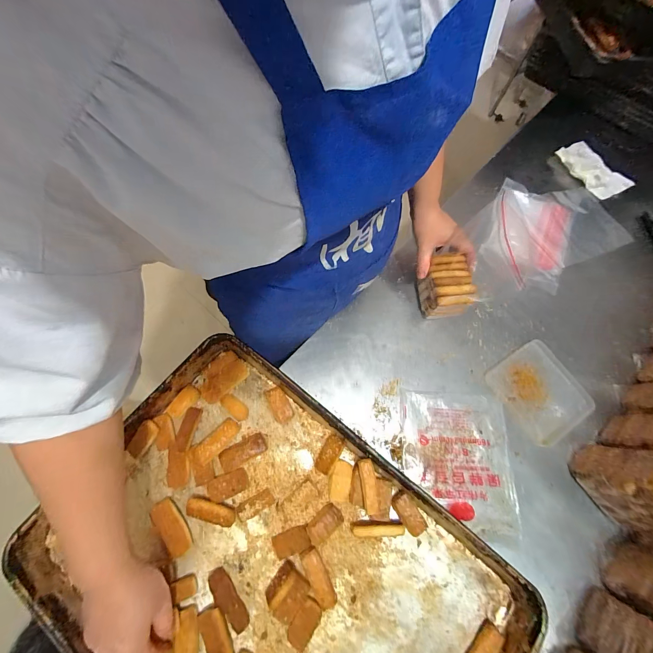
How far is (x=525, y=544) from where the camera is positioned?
455mm

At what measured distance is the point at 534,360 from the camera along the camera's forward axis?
1.814 feet

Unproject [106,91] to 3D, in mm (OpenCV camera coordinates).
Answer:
(-92, -99, 130)

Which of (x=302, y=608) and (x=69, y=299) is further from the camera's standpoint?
(x=302, y=608)

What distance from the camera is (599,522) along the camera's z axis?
48.2cm

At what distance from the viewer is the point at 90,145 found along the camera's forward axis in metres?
0.137

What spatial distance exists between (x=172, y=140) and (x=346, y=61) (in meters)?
0.102

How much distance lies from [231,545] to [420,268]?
1.713 feet

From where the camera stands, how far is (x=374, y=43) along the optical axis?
6.59 inches

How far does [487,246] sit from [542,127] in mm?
411

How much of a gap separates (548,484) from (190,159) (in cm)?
64.4

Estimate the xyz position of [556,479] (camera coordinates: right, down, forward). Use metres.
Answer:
(0.376, 0.249, 0.504)

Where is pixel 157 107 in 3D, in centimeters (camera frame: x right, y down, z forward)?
(-7.7, -10.0, 14.0)

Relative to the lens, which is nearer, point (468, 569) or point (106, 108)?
point (106, 108)

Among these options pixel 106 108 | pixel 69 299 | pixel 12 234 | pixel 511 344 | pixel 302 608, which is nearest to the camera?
pixel 106 108

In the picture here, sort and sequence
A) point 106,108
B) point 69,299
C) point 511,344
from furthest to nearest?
point 511,344 → point 69,299 → point 106,108

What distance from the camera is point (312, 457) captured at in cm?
48.3

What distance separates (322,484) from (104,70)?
0.495 metres

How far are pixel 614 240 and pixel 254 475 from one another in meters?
0.834

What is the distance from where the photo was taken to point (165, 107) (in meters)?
0.142

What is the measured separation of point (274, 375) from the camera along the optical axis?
0.498 metres

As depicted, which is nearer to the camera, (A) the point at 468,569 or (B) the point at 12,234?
(B) the point at 12,234

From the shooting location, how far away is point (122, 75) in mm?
130
